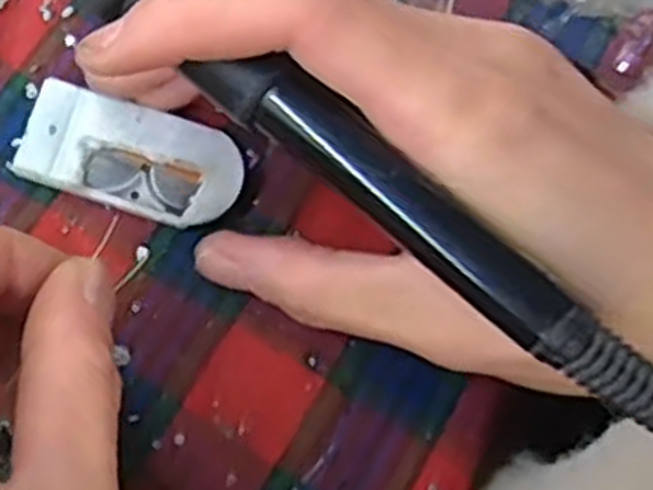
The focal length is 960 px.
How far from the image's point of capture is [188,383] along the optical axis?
213 mm

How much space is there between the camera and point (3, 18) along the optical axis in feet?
0.730

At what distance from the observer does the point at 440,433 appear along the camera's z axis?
0.728ft

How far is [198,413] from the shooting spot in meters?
0.212

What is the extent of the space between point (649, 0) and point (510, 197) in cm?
11.3

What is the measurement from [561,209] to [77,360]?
9.0 centimetres

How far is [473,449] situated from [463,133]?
0.262 feet

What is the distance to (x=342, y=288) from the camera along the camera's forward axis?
0.203 meters

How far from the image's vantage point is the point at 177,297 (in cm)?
21.7

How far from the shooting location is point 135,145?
21.5cm

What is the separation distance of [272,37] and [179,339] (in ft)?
0.253

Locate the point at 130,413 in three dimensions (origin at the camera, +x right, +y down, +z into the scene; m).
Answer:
(-0.043, 0.037, 0.208)

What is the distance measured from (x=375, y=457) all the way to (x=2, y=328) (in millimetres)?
88

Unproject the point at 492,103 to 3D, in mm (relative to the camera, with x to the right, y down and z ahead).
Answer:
(28, -25, 177)

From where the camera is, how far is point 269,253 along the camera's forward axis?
204mm

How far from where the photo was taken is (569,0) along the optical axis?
0.260m

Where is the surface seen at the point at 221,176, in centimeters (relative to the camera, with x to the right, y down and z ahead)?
(-2.4, -1.5, 21.7)
